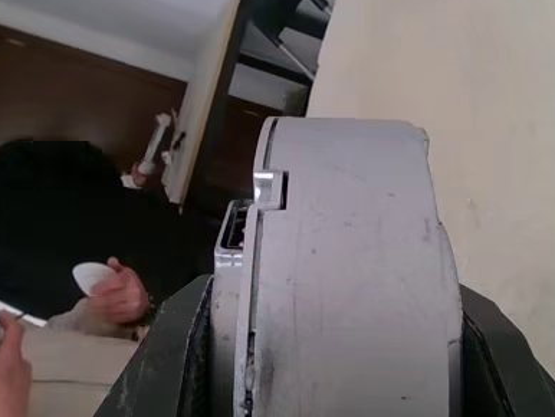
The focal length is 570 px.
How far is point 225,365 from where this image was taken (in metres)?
0.077

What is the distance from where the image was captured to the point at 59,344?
2.758ft

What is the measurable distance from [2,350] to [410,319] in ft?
2.212

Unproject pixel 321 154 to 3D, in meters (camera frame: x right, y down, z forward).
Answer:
(0.007, -0.009, 0.092)

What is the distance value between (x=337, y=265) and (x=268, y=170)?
0.069 feet

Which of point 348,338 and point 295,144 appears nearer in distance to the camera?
point 348,338

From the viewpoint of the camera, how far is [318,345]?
0.070 m

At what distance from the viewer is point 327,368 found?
6.9 cm

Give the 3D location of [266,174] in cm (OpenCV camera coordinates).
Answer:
(-0.2, -0.5, 8.8)

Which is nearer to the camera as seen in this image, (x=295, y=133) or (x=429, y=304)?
(x=429, y=304)

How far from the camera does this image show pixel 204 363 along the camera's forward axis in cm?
7.7

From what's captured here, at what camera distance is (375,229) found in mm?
79

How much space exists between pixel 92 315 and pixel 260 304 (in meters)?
0.951

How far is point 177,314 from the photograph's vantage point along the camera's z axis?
82 mm

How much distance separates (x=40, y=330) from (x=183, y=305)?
871mm

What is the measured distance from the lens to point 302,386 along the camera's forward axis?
0.069 meters

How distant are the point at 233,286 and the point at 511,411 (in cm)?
3.9

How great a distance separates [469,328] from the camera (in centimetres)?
8.0

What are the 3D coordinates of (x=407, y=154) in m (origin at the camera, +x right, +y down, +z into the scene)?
(0.021, -0.009, 0.091)

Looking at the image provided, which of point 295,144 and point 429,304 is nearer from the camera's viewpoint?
point 429,304
